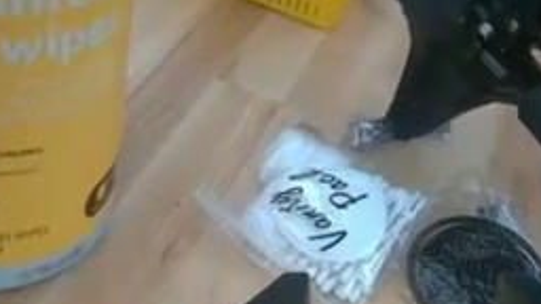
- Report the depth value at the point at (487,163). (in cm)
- 43.1 centimetres
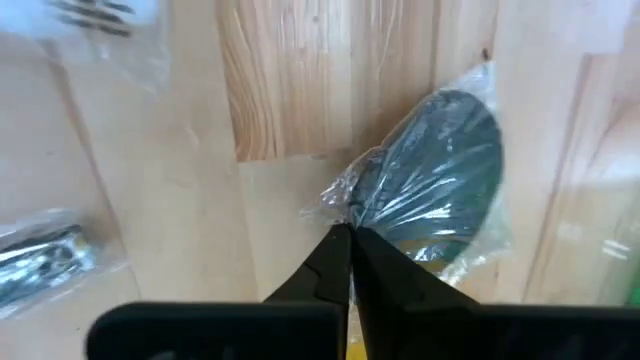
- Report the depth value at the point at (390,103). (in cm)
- 12.5 centimetres
